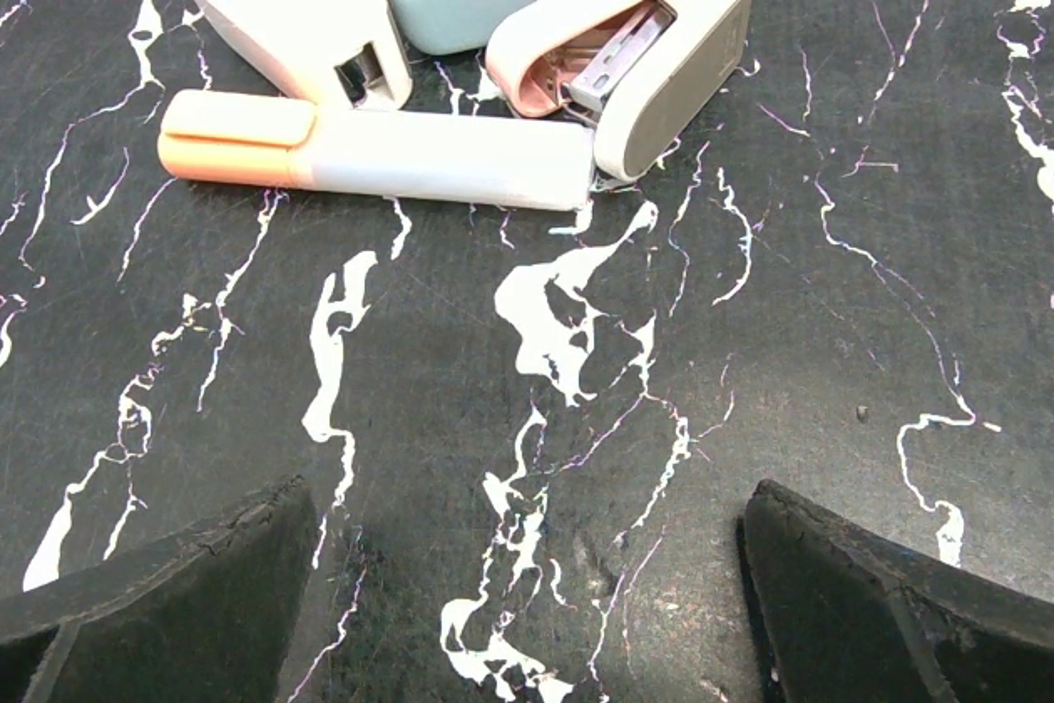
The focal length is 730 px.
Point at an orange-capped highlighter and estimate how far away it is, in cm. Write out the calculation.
Pixel: (255, 141)
Edges: (160, 132), (592, 170)
Size in pixels = √((592 - 160)² + (170 - 132)²) = 434 px
Real size ≈ 11.4 cm
Distance = focal length × real size / size in pixels = 730 × 11.4 / 434 = 19.2 cm
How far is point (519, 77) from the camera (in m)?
0.182
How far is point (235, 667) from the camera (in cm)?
10.8
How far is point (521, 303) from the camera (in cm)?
17.9
